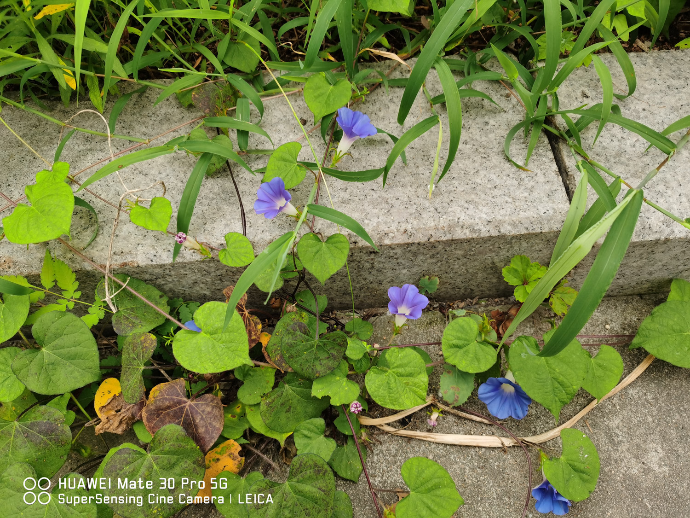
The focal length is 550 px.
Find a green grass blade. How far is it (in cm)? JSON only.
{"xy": [597, 276], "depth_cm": 39.0}
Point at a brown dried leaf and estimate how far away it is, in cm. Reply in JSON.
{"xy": [184, 413], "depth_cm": 49.1}
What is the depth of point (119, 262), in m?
0.52
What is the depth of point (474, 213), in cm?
52.0
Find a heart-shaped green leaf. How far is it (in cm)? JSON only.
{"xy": [59, 356], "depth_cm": 48.8}
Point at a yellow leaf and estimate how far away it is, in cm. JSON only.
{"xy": [221, 463], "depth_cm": 50.8}
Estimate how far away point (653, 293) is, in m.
0.62
